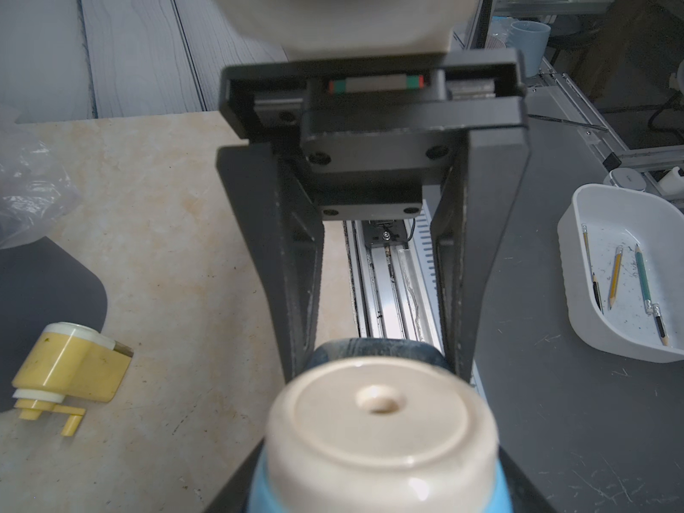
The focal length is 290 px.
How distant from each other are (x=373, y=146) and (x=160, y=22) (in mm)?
741

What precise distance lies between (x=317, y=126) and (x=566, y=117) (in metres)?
0.764

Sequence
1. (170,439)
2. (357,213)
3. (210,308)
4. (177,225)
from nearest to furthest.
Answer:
(357,213) < (170,439) < (210,308) < (177,225)

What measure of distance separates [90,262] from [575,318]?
69.5cm

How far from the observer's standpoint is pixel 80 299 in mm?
376

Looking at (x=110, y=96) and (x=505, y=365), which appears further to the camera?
(x=110, y=96)

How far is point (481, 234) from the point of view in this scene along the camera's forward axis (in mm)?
89

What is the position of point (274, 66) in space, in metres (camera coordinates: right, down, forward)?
(-0.021, -0.056, 0.097)

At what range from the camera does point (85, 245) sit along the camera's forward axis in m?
0.476

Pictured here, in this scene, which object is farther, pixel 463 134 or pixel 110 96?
pixel 110 96

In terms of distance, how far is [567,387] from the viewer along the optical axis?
32.9 cm

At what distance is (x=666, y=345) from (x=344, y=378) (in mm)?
519

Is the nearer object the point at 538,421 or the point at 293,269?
the point at 293,269

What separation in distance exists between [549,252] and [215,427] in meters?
0.520

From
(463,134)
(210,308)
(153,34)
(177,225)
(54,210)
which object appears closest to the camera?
(463,134)

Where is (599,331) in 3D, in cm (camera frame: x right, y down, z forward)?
(31.6, 8.5, 32.0)

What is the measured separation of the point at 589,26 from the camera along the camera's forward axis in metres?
1.084

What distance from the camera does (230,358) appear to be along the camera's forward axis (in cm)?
37.6

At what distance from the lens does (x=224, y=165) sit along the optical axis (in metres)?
0.095

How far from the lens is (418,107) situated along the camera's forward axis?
8.8 centimetres

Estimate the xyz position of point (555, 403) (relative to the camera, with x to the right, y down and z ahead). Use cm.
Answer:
(26.1, 16.8, 32.0)

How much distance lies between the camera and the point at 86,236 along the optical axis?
1.593 ft

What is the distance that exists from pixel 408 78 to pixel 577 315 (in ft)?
1.357
